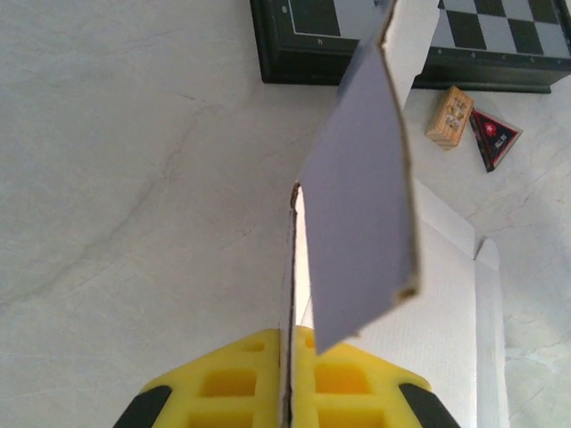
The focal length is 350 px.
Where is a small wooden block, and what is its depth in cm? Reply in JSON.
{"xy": [444, 129], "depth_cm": 32.8}
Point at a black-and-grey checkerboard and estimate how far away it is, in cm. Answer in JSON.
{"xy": [510, 27], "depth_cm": 35.0}
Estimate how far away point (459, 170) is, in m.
0.342
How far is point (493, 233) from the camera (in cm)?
33.8
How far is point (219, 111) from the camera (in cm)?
27.8
